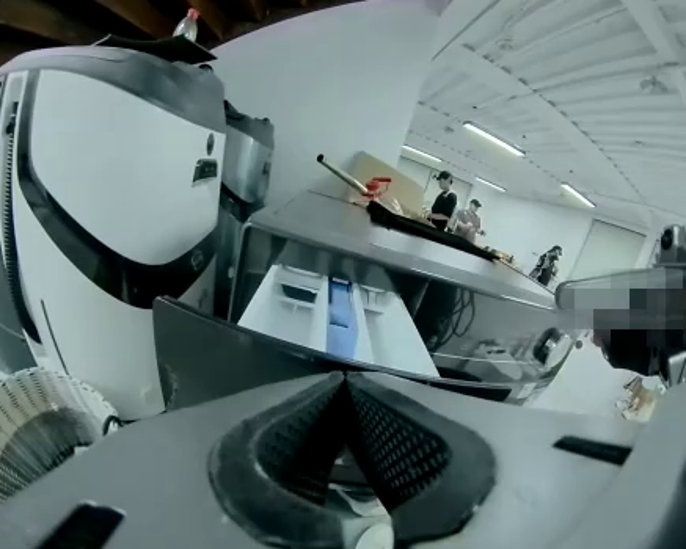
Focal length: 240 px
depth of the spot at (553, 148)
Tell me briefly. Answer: Depth: 9 ft.
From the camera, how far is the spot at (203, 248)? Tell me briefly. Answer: Close to 2 ft.
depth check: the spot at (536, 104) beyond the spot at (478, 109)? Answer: No.
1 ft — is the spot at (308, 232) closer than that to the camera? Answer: Yes.
